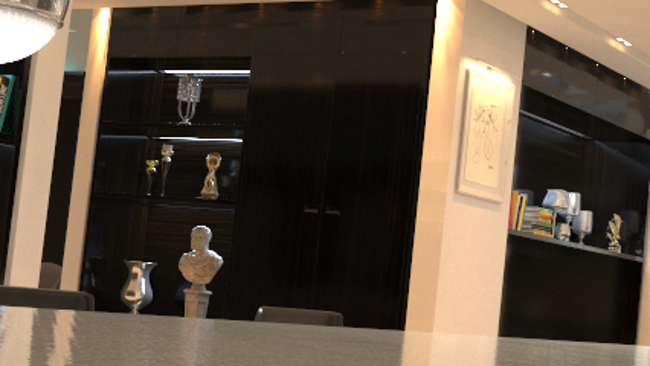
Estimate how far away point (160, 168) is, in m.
8.98
